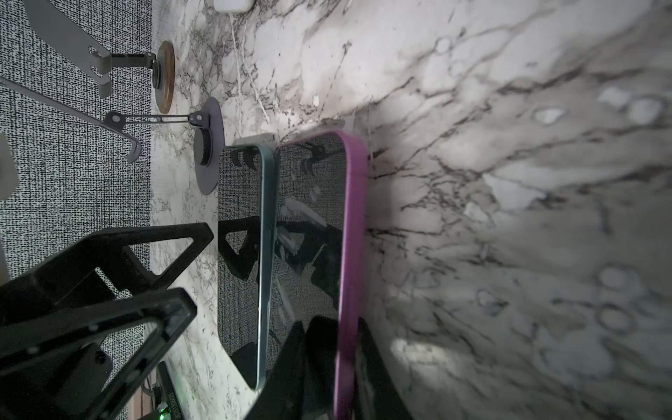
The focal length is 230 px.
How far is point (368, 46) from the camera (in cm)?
9.3
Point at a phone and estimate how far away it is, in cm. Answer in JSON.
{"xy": [246, 198], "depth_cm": 14.7}
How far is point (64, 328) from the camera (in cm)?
8.6
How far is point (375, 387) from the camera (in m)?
0.062
